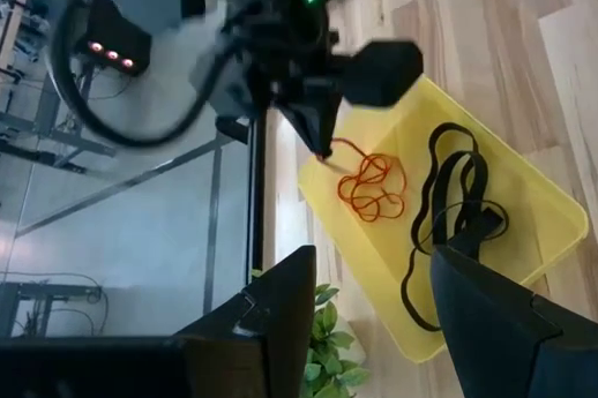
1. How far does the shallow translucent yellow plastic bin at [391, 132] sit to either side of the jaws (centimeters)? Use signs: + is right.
4.4
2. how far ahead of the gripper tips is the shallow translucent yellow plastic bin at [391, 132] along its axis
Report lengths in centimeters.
36.7
